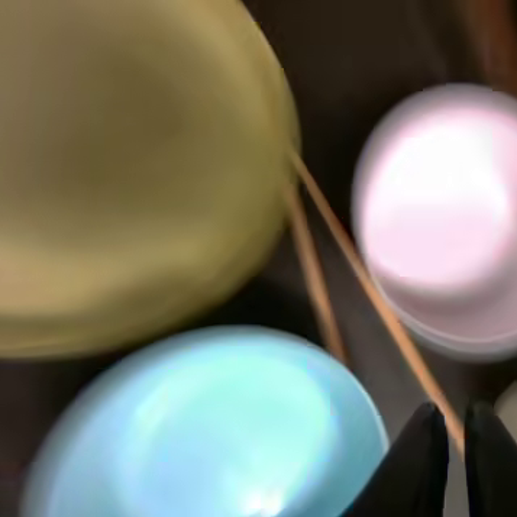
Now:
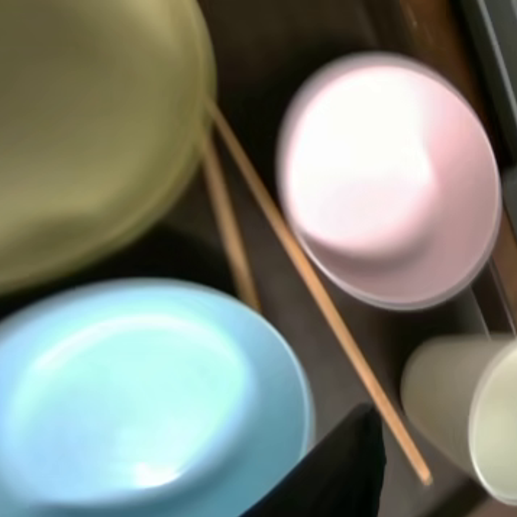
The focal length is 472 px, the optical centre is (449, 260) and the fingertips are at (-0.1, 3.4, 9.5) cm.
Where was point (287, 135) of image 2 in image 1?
[364, 177]
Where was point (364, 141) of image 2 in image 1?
[441, 178]
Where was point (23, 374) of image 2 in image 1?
[130, 424]
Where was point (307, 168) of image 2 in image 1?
[386, 211]
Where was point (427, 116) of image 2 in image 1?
[505, 150]
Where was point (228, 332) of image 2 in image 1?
[314, 381]
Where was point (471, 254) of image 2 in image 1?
out of view
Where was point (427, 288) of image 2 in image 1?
[511, 328]
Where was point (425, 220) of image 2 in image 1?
[505, 260]
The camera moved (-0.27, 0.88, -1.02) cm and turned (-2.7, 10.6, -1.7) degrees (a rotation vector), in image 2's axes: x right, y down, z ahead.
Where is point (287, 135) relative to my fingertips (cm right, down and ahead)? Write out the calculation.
Match in image 1: (364, 177)
Lens distortion: small, but the parallax is too slight for a reliable depth
Estimated depth ≈ 19.9 cm
Right of the camera = (x − centre x) × depth ÷ focal length = (287 − 449) × 19.9 ÷ 472 = -6.8 cm
Down from the camera = (y − centre y) × depth ÷ focal length = (135 − 260) × 19.9 ÷ 472 = -5.3 cm
Offset = (right, down, depth) − fingertips = (-6.8, -5.3, 19.9) − (-0.1, 3.4, 9.5) = (-6.7, -8.7, 10.4) cm
If I closed now, would that point be between the fingertips? no
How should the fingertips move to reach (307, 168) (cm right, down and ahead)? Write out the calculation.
Match in image 1: (386, 211)
Lens distortion: small
Corrected for the turn = (386, 211) rotated by (2.7, -10.6, 1.7) degrees = (295, 182)
Disparity in y = 182 − 168 = 14 px
Pixels from centre = 182 − 260 = -78 px
Depth = (focal length × move down − pixels from centre × move ahead) ÷ disparity = (472 × 0.88 − (-78) × (-1.02)) ÷ 14 = (415.36 − 79.56) ÷ 14 = 335.8 ÷ 14 = 24.0 cm
Right of the camera = (x − centre x) × depth ÷ focal length = (307 − 449) × 24.0 ÷ 472 = -7.2 cm
Down from the camera = (y − centre y) × depth ÷ focal length = (168 − 260) × 24.0 ÷ 472 = -4.7 cm
Offset = (right, down, depth) − fingertips = (-7.2, -4.7, 24.0) − (-0.1, 3.4, 9.5) = (-7.1, -8.1, 14.5) cm
If I closed now, would that point be between the fingertips? no
